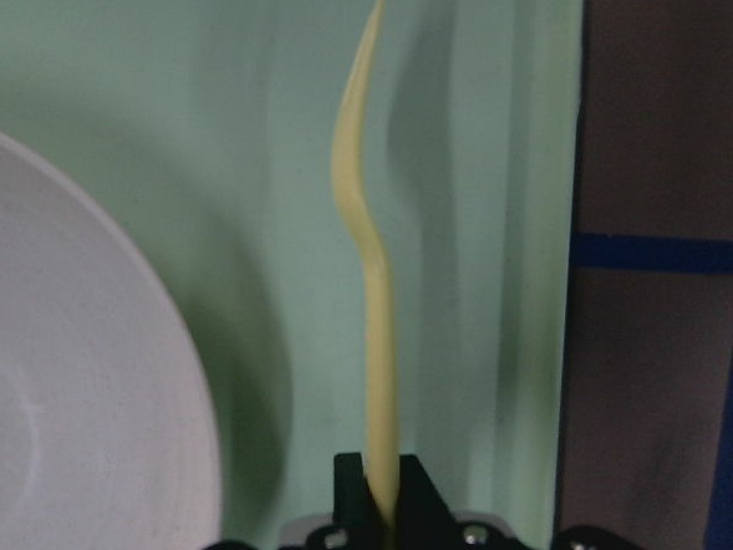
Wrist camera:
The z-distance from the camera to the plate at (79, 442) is 179 mm.
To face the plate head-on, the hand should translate 92 mm left and 7 mm up.
